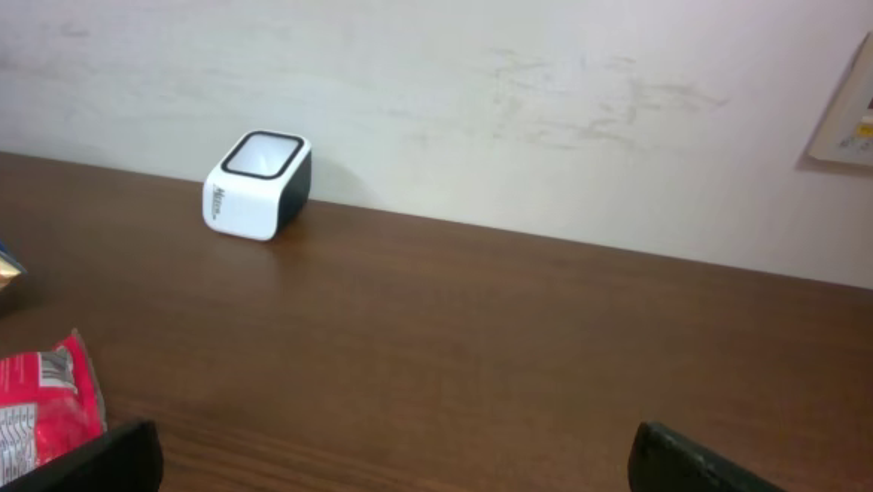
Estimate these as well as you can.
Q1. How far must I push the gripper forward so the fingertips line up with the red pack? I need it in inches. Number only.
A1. 4.7

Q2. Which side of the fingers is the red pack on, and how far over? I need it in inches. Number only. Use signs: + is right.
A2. -7.8

